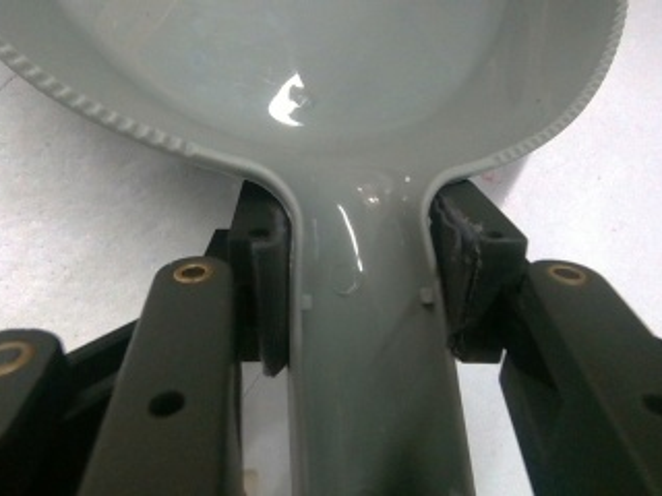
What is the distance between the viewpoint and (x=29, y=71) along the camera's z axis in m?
0.07

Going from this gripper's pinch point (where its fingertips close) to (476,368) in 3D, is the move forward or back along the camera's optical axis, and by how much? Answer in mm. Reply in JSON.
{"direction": "forward", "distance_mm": 20}

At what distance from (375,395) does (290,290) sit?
0.03 meters

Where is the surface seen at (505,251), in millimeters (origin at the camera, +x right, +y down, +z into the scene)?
(30, 1, 77)

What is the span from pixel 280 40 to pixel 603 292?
95mm

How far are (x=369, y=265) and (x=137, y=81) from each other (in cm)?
6.8

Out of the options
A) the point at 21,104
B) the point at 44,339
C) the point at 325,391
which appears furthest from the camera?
the point at 21,104

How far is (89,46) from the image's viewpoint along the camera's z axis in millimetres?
99

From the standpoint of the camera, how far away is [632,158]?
0.16 metres

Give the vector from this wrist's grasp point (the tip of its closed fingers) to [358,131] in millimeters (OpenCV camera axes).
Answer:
(4, -26, 9)

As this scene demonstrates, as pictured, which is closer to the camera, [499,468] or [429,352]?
[429,352]

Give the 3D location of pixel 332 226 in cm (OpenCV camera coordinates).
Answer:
(0.0, -0.4, 9.3)

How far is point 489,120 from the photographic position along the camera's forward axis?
4.33 inches

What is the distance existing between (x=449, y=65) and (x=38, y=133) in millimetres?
110

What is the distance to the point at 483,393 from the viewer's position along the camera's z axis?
127mm

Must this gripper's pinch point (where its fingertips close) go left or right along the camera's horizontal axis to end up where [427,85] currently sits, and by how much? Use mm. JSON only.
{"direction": "right", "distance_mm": 24}

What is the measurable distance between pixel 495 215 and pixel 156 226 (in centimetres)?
7.9

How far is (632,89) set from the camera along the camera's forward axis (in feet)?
0.53

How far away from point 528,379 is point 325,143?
7.0 centimetres

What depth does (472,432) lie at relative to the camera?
0.12 meters

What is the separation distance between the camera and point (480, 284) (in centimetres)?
8.0

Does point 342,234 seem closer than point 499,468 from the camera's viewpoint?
Yes

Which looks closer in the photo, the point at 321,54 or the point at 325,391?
the point at 325,391

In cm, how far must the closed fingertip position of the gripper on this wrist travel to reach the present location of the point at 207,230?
3.5

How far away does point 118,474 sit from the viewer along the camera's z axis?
0.146 feet

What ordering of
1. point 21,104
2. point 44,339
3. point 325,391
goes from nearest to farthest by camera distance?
1. point 44,339
2. point 325,391
3. point 21,104

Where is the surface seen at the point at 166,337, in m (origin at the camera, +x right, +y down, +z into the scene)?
(-0.023, 0.013, 0.062)
